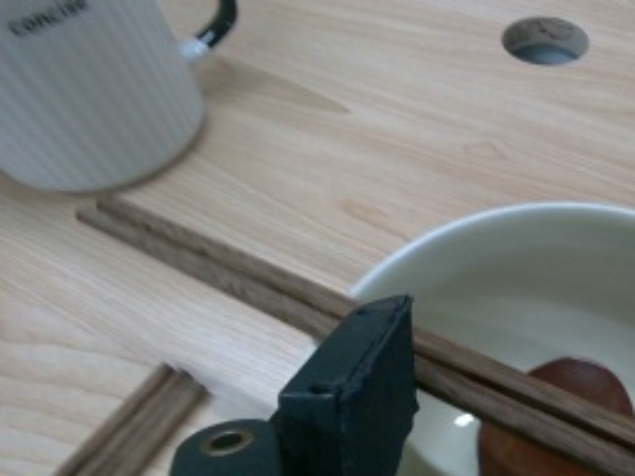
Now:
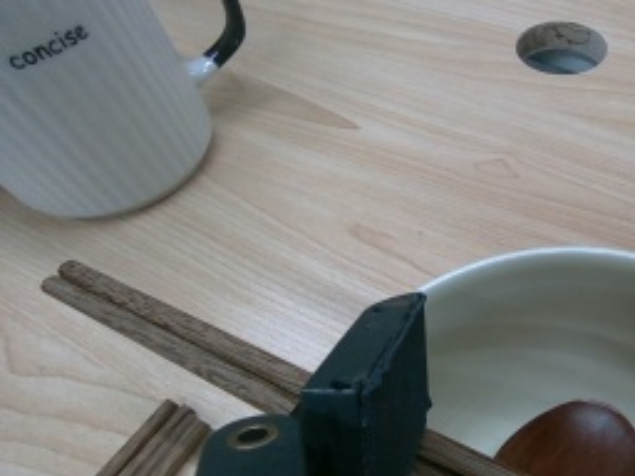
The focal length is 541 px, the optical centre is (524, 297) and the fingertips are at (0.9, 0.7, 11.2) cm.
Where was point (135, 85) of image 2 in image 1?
[132, 60]
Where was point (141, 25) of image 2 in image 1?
[139, 1]
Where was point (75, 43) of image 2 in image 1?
[76, 14]
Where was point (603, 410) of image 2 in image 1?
[593, 367]
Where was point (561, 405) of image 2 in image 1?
[552, 362]
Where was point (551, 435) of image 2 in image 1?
[544, 387]
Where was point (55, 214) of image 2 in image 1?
[45, 188]
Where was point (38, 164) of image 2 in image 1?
[32, 136]
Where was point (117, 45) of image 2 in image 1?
[117, 20]
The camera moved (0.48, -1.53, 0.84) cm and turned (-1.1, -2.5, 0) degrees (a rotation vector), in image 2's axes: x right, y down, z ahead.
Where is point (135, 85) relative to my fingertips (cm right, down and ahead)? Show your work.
In image 1: (132, 60)
Lens distortion: small
Corrected for the turn = (132, 60) rotated by (1.1, 2.5, 0) degrees = (164, 55)
Disparity in y = 55 - 85 = -30 px
Pixels from centre = 55 - 297 = -242 px
Depth = (focal length * move down - pixels from centre * move ahead) / disparity = (541 * (-1.53) - (-242) * 0.84) / (-30) = (-827.73 - (-203.28)) / (-30) = -624.45 / (-30) = 20.8 cm
Right of the camera ~ -15.1 cm
Down from the camera ~ -8.2 cm
Offset = (right, down, depth) - fingertips = (-15.1, -8.2, 20.8) - (0.9, 0.7, 11.2) = (-16.0, -8.9, 9.6) cm
Between the fingers? no
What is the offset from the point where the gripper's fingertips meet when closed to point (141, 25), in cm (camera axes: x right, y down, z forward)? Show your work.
In image 1: (139, 1)
Lens distortion: small
Corrected for the turn = (139, 1) rotated by (1.1, 2.5, 0) degrees = (170, -4)
Disparity in x = 170 - 141 = 29 px
Pixels from centre = 170 - 524 = -354 px
Depth = (focal length * move right - pixels from centre * move ahead) / disparity = (541 * 0.48 - (-354) * 0.84) / 29 = (259.68 - (-297.36)) / 29 = 557.04 / 29 = 19.2 cm
Right of the camera ~ -13.8 cm
Down from the camera ~ -9.8 cm
Offset = (right, down, depth) - fingertips = (-13.8, -9.8, 19.2) - (0.9, 0.7, 11.2) = (-14.7, -10.5, 8.0) cm
Between the fingers? no
